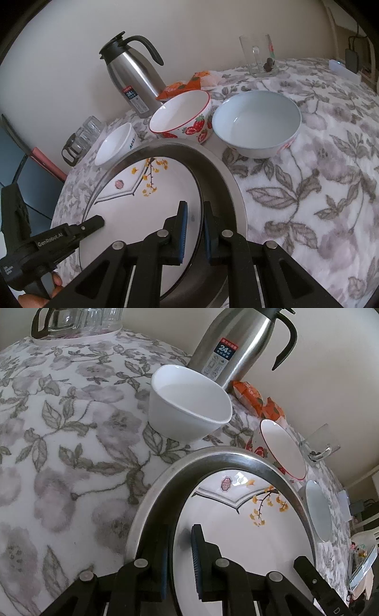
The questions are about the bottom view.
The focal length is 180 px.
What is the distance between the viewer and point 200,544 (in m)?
0.092

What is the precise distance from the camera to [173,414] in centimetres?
18.5

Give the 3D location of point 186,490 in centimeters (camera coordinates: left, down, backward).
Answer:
(0.3, 2.1, -13.0)

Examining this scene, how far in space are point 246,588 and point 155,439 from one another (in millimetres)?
196

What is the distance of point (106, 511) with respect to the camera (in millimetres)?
148

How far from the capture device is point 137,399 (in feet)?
0.806

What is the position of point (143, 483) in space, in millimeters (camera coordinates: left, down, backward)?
(49, 23, -180)

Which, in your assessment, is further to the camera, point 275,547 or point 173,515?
point 275,547

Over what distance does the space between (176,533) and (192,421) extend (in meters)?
0.121

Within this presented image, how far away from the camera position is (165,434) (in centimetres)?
22.6

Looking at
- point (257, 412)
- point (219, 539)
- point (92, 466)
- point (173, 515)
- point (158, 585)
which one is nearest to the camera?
point (158, 585)

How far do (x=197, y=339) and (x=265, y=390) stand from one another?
257 mm

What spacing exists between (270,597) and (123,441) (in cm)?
20.1

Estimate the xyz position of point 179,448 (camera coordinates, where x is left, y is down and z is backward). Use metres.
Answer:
(0.014, -0.017, -0.228)

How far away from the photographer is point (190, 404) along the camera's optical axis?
10.77 inches

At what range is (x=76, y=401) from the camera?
0.196 metres

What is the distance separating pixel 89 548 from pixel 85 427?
13.9cm

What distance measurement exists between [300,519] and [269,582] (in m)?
0.160

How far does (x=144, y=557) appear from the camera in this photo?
79 mm

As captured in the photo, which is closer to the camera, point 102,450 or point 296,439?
point 102,450

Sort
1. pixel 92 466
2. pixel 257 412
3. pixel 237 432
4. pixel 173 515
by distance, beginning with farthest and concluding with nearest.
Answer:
pixel 257 412
pixel 237 432
pixel 92 466
pixel 173 515

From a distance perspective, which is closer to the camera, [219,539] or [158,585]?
[158,585]

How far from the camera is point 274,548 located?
0.546ft
